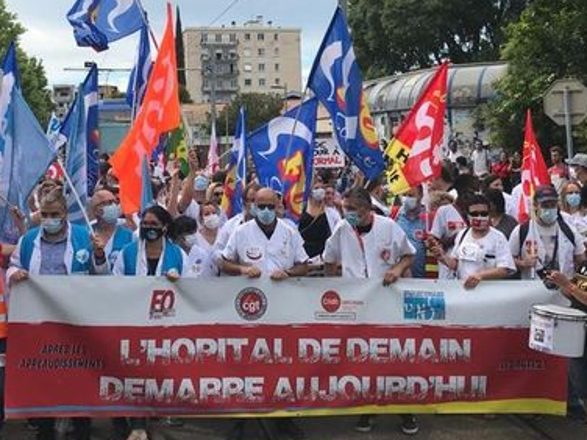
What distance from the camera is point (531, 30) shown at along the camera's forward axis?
2101 centimetres

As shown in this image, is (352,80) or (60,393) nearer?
(60,393)

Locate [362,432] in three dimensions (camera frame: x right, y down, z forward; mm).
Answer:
(526, 1629, 6565)

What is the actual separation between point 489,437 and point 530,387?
51 cm

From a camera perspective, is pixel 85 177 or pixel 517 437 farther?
pixel 85 177

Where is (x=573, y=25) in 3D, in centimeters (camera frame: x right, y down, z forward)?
(649, -453, 2014)

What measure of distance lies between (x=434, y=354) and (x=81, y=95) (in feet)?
14.2

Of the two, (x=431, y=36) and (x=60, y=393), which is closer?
(x=60, y=393)

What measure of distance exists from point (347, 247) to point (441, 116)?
84.5 inches

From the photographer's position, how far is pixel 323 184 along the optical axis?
1085 cm

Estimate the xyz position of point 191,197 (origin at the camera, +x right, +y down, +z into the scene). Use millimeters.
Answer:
(-1071, -237, 8799)

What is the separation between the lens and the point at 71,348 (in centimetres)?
611

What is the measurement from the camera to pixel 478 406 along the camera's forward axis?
6635mm

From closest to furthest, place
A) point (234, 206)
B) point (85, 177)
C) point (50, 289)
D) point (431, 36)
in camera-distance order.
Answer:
point (50, 289), point (85, 177), point (234, 206), point (431, 36)

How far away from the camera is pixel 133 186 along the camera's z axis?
7364 millimetres

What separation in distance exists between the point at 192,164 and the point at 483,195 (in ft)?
11.4

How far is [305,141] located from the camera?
8.23 metres

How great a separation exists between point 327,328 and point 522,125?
17.5 metres

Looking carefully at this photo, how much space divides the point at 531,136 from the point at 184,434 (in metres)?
4.11

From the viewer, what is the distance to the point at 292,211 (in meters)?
8.35

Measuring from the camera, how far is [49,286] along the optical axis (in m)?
6.05

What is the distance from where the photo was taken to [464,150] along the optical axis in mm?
29639

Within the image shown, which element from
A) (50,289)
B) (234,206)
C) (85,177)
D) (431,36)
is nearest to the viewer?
(50,289)
